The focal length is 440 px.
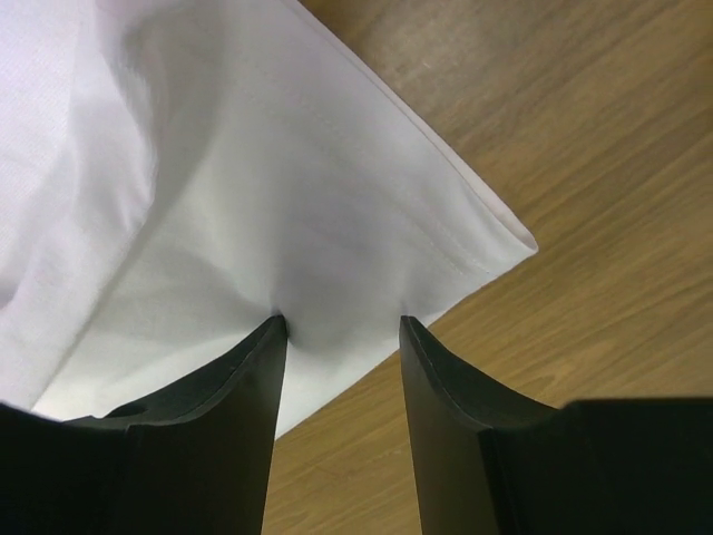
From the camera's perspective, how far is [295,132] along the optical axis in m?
0.114

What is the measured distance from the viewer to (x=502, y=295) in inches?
6.36

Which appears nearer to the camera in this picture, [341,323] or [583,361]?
[341,323]

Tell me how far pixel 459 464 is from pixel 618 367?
0.173 metres

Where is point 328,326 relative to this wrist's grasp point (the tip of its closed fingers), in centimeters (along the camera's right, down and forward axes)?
(-0.5, 0.0, 0.7)

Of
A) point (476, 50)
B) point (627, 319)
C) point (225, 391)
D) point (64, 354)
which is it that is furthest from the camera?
point (627, 319)

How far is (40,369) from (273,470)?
0.364 feet

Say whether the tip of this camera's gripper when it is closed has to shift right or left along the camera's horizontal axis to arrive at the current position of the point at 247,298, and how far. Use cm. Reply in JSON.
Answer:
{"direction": "left", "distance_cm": 3.1}

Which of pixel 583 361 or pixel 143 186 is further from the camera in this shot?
pixel 583 361

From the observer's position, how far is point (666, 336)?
0.192 m

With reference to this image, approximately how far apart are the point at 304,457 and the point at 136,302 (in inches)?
4.44

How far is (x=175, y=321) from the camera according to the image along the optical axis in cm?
14.7

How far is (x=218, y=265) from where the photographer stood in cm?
13.7

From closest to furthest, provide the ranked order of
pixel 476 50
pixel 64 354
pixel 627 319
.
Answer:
1. pixel 476 50
2. pixel 64 354
3. pixel 627 319

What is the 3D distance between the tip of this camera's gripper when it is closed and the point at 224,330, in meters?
0.041

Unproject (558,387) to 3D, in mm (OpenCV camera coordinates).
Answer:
(93, 55, 203)

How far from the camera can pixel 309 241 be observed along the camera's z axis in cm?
13.5

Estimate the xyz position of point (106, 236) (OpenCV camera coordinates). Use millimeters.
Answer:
(-72, -9, 123)

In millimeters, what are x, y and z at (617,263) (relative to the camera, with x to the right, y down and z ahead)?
(95, -2, 160)

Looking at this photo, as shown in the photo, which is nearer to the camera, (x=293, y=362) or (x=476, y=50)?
(x=476, y=50)

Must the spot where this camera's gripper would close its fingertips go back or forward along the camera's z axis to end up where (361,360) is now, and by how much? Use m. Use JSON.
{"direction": "forward", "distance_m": 0.021}

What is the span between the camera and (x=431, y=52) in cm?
10.7

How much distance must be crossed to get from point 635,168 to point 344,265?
0.097 meters

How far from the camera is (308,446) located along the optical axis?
20.2 centimetres

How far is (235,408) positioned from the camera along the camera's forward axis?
91mm

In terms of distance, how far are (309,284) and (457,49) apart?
8.1 centimetres

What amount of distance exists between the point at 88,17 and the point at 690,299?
0.729 feet
